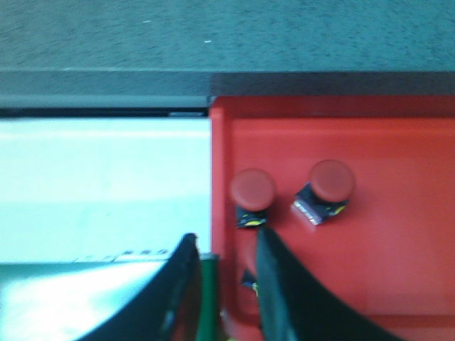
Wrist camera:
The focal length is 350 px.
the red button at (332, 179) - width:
1.4 in
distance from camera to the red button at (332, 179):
11.6 in
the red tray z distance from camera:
13.4 in
